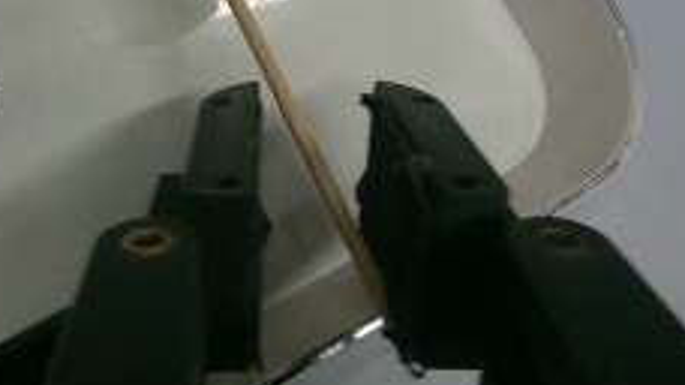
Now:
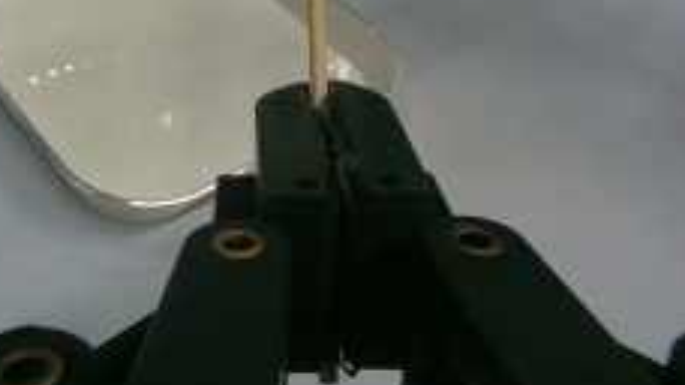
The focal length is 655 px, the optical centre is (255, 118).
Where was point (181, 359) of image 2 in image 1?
on the gripper
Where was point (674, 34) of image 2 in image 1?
out of view
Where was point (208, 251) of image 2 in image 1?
on the gripper
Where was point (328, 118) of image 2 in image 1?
on the gripper
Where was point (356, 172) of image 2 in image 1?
on the gripper
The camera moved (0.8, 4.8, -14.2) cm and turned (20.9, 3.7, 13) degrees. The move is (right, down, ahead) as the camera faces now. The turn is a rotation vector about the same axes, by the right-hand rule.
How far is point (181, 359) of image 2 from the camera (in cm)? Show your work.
Match in image 1: it moves with the camera, so can't triangulate
Depth ≈ 5.6 cm
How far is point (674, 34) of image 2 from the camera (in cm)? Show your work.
Match in image 1: out of view, so can't triangulate
Depth ≈ 38.8 cm
